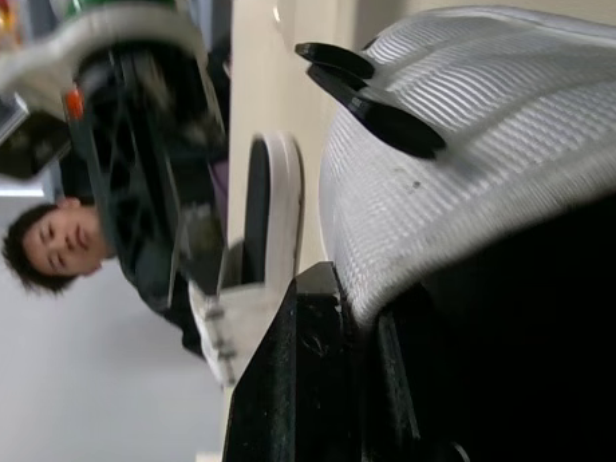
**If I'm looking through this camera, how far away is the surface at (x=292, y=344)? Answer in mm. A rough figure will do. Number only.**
66

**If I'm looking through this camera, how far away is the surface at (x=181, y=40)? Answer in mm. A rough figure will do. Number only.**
204

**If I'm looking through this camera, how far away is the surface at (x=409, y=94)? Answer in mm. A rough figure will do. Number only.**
87

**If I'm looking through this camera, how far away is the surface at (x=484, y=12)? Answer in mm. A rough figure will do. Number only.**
124

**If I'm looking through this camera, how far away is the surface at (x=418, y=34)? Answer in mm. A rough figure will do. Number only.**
115

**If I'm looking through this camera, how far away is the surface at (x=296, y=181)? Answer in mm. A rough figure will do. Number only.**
427

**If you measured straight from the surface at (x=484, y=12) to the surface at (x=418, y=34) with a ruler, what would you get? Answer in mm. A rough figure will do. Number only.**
21

